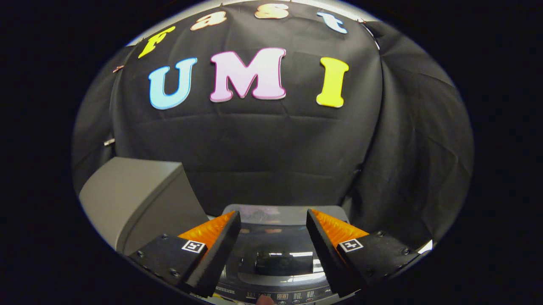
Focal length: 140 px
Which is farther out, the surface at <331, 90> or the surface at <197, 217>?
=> surface at <331, 90>
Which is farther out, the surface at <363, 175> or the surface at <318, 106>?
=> surface at <363, 175>
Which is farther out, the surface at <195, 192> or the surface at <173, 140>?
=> surface at <195, 192>
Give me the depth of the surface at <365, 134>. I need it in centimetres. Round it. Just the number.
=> 64
